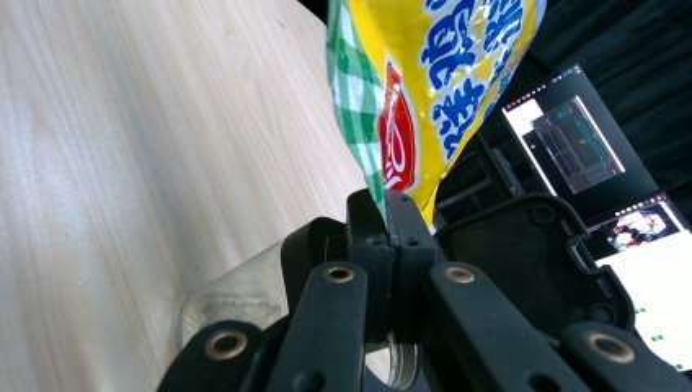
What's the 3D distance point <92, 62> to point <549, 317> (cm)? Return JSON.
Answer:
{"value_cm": 25.9}
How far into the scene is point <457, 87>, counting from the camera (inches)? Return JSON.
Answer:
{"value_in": 5.0}
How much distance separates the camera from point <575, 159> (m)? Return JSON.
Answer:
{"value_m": 1.561}
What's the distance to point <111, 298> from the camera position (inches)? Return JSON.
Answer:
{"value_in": 5.5}
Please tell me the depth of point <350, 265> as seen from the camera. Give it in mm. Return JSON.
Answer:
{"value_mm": 76}
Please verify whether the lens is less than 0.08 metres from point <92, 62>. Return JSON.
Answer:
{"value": false}
